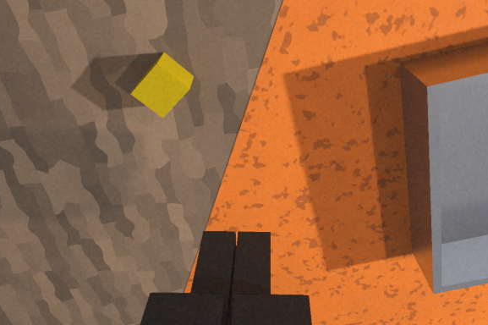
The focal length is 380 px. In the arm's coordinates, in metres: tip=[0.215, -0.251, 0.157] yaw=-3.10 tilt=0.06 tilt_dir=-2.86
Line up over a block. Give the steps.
Block: at (163, 85)
Spot straight below the gripper: (239, 131)
Gap right in the image: about -0.037 m
Gap up in the image: about 0.036 m
Image right, in the arm's axes = (cos(yaw), sin(yaw)) = (cos(-3.10), sin(-3.10)) = (-0.999, -0.042)
Image up, in the arm's axes = (-sin(yaw), cos(yaw)) = (0.042, -0.999)
Move = gap right * image right + gap up * image up = -0.037 * (-0.999, -0.042) + 0.036 * (0.042, -0.999) = (0.038, -0.034) m
Target = tip + move = (0.215, -0.251) + (0.038, -0.034) = (0.253, -0.285) m
Distance to move = sqrt(0.038^2 + (-0.034)^2) = 0.051 m
Lined up before the move (within 0.02 m)? 0.051 >= 0.02, so no
